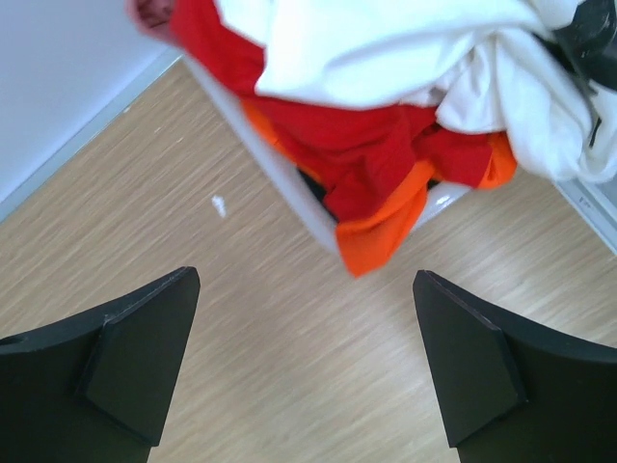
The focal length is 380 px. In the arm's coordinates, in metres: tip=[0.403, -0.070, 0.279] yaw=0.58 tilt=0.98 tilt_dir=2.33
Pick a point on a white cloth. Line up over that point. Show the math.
White cloth: pixel (468, 57)
Going straight down, the gripper lands at: (354, 269)
Error right in the image ≈ 0.079 m
Error up in the image ≈ 0.133 m
Image right, in the arm's axes = (cos(yaw), sin(yaw)) = (cos(0.58), sin(0.58)) = (0.836, 0.548)
Image up, in the arm's axes = (-sin(yaw), cos(yaw)) = (-0.548, 0.836)
Move = error right · image right + error up · image up = 0.079 · (0.836, 0.548) + 0.133 · (-0.548, 0.836) = (-0.007, 0.154) m
New position = tip + move = (0.403, -0.070) + (-0.007, 0.154) = (0.396, 0.084) m
Distance to move = √((-0.007)² + 0.154²) = 0.154 m
Lined up before moving (within 0.02 m)? 0.154 ≥ 0.02, so no
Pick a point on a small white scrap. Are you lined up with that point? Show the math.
Small white scrap: pixel (217, 200)
Going straight down, the gripper lands at: (354, 269)
Error right in the image ≈ -0.182 m
Error up in the image ≈ 0.080 m
Image right, in the arm's axes = (cos(yaw), sin(yaw)) = (cos(0.58), sin(0.58)) = (0.836, 0.548)
Image up, in the arm's axes = (-sin(yaw), cos(yaw)) = (-0.548, 0.836)
Move = error right · image right + error up · image up = -0.182 · (0.836, 0.548) + 0.080 · (-0.548, 0.836) = (-0.196, -0.033) m
New position = tip + move = (0.403, -0.070) + (-0.196, -0.033) = (0.207, -0.103) m
Distance to move = √((-0.196)² + (-0.033)²) = 0.199 m
Lined up (within 0.02 m)? 0.199 ≥ 0.02, so no
